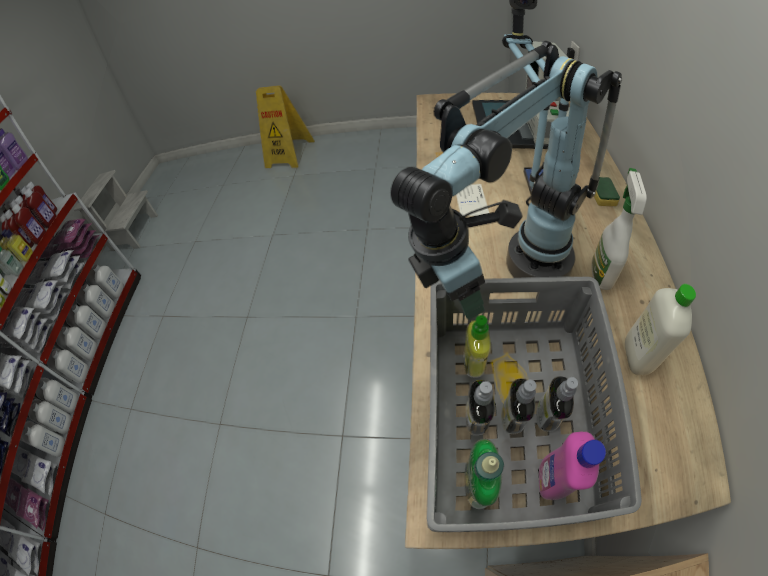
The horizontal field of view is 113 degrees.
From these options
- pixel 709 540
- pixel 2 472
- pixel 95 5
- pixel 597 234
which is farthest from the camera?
pixel 95 5

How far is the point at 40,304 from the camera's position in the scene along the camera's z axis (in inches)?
58.39

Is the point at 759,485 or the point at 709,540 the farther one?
the point at 709,540

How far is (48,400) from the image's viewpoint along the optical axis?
148.8 cm

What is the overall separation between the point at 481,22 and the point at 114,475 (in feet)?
11.503

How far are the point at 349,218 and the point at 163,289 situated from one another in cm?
128.0

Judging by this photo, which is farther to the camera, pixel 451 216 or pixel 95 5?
pixel 95 5

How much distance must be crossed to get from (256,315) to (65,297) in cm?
115.6

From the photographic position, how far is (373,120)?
2.895m

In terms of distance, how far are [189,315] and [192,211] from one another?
0.997m

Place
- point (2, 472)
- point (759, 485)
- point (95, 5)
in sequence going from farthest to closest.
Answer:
point (95, 5) > point (2, 472) > point (759, 485)

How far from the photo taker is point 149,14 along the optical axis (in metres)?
2.074

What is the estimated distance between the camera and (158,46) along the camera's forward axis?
230.9 cm

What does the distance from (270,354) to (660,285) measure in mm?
1664

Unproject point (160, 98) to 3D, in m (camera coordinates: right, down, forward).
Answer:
(-1.917, -1.625, 2.702)

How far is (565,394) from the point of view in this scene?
52.2 cm

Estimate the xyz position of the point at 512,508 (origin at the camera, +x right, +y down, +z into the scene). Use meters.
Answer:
(0.214, 0.368, 0.557)

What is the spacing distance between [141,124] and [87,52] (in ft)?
2.972

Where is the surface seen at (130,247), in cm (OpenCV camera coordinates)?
(-193.7, -30.9, 254.6)

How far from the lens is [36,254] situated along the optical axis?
4.727 feet

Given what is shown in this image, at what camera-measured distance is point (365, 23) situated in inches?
88.73

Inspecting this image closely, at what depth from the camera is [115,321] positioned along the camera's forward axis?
205.8 centimetres

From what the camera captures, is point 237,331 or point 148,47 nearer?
point 237,331
